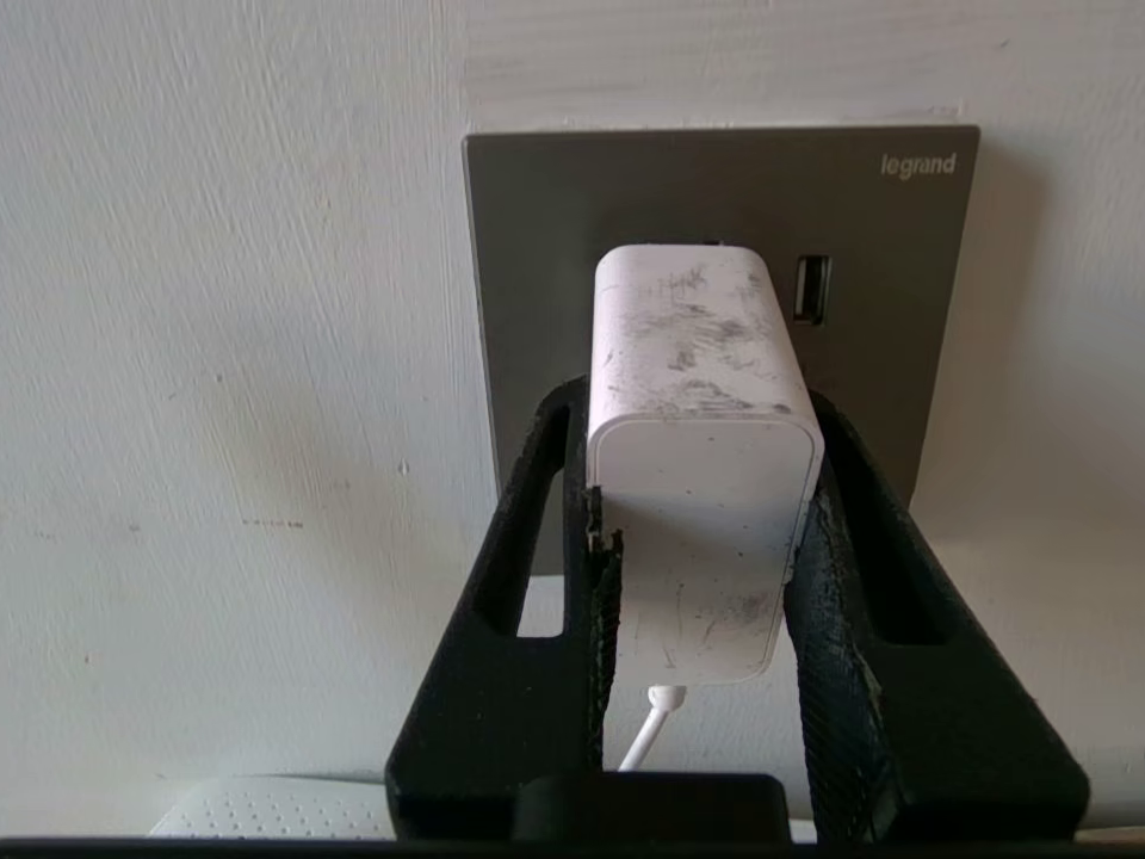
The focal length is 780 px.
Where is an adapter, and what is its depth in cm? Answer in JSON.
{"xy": [701, 461], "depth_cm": 10.1}
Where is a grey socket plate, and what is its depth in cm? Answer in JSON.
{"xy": [720, 191], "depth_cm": 13.9}
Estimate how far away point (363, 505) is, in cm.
17.0
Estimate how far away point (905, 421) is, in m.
0.159
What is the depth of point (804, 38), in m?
0.136
